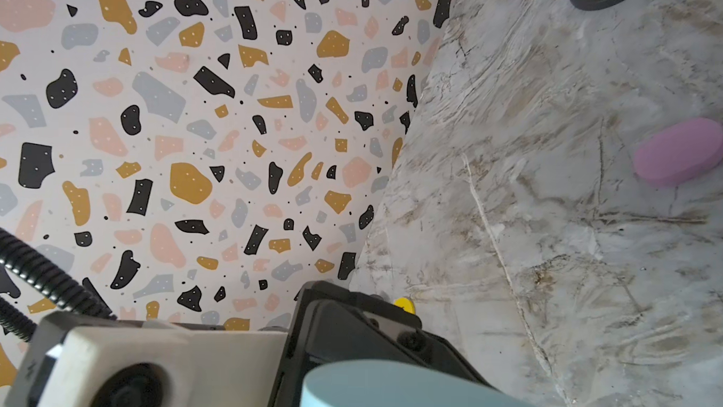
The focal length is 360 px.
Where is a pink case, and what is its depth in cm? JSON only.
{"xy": [681, 151], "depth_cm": 29.5}
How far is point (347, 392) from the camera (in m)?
0.075
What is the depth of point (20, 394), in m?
0.101
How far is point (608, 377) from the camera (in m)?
0.313
